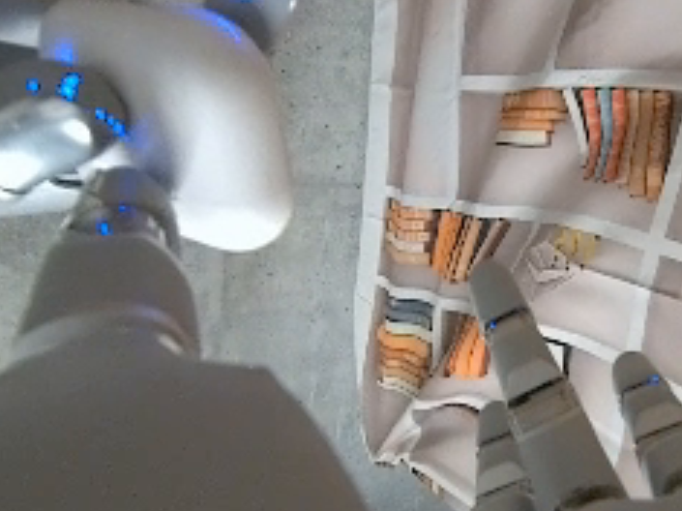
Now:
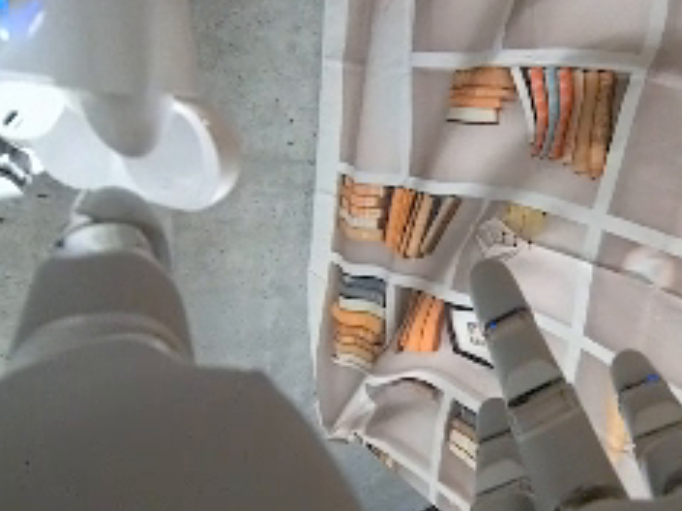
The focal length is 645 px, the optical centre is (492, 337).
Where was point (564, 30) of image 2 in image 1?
[618, 50]
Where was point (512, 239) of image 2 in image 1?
[563, 263]
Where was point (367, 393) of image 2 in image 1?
[412, 418]
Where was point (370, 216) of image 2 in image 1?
[416, 239]
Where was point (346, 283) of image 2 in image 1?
[392, 306]
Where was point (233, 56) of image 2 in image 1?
[285, 83]
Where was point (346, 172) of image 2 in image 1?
[393, 196]
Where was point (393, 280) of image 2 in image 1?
[439, 303]
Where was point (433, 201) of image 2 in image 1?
[482, 225]
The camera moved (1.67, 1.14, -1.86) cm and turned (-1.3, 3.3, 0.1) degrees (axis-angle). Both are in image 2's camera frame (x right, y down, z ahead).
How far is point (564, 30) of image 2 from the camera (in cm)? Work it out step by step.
Match in image 1: (618, 50)
Lens distortion: small, but non-square pixels can throw off triangulation
Depth ≈ 72.9 cm
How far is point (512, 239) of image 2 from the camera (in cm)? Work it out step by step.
Match in image 1: (563, 263)
Lens distortion: small, but non-square pixels can throw off triangulation
Depth ≈ 78.9 cm
